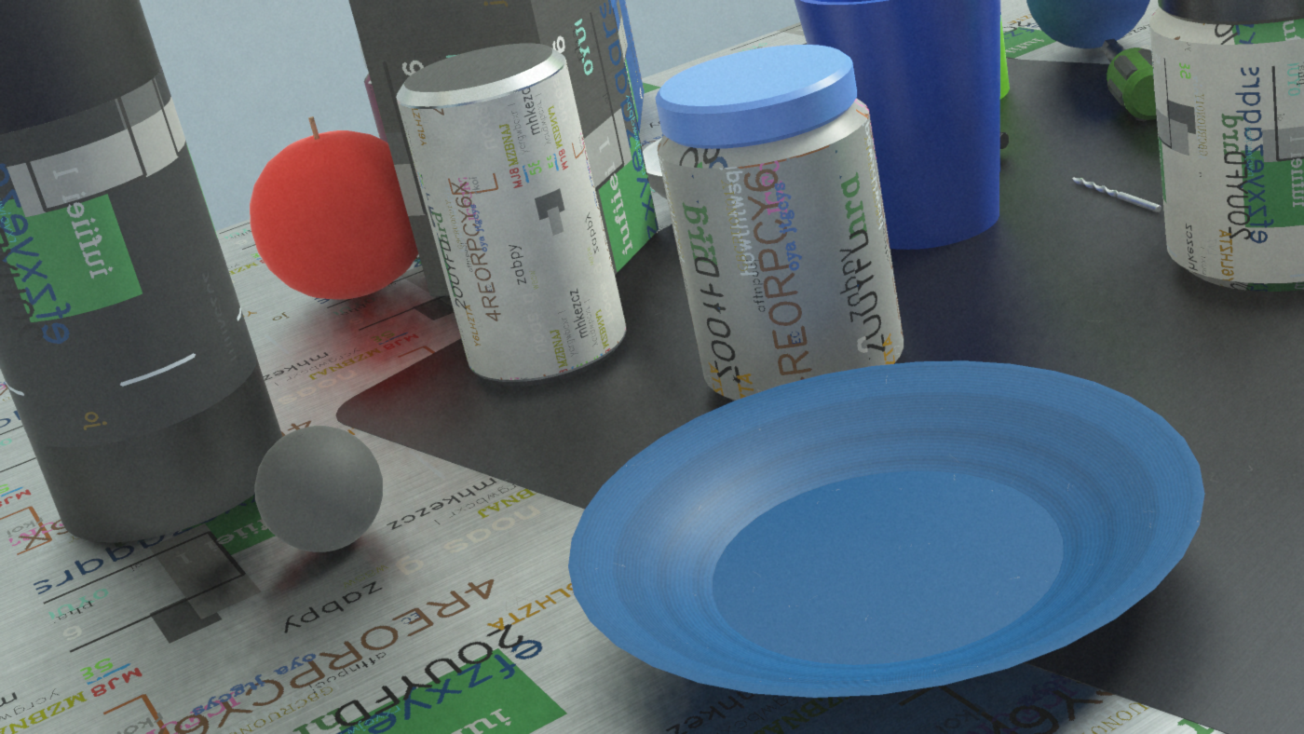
Query: From where this photo was taken, how far away is the can located at column 514, row 212 (millimeters)?
Result: 634
Query: Give the depth of the plate located at column 886, row 528 relative to the camera. I need it in millimeters.
Result: 512
Query: Distance from the can located at column 514, row 212 to the jar located at column 778, row 218 (millimeters)?
Result: 115
Query: Find the distance between the surface at column 740, row 448 and the ball located at column 319, row 488. I need it in millimeters.
Result: 139
Query: Guess how far the ball located at column 319, row 488 is from the lens. I need it in millimeters.
Result: 554
